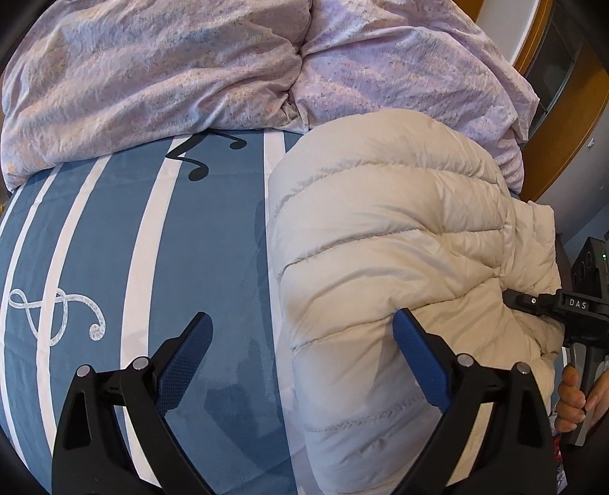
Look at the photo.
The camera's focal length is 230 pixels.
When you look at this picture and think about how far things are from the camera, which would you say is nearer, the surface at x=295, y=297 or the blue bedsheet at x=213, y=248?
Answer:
the surface at x=295, y=297
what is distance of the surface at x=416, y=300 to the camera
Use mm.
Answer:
117 mm
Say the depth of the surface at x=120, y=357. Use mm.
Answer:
135 mm
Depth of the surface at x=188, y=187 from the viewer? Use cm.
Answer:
23.6 cm
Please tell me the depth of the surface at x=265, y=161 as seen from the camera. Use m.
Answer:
0.277 m
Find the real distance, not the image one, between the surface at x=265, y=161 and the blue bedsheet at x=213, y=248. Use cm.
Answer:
13.5 cm
